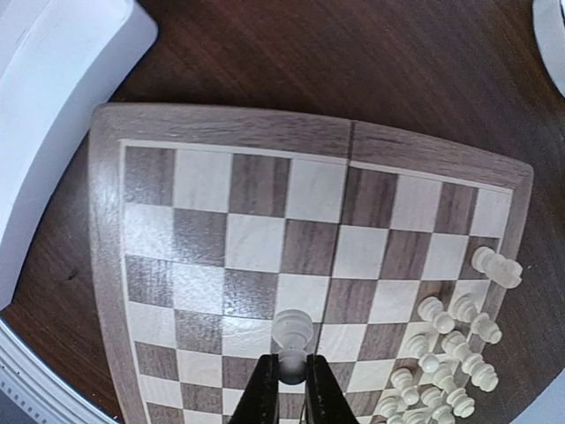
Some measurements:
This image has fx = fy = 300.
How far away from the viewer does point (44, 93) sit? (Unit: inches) 5.8 in
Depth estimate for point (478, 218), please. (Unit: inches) 6.4 in
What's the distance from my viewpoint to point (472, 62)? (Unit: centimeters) 16.7 cm
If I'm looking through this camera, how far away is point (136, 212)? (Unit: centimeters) 14.9 cm
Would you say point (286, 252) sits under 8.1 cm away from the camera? no
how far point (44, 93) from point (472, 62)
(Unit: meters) 0.299 m
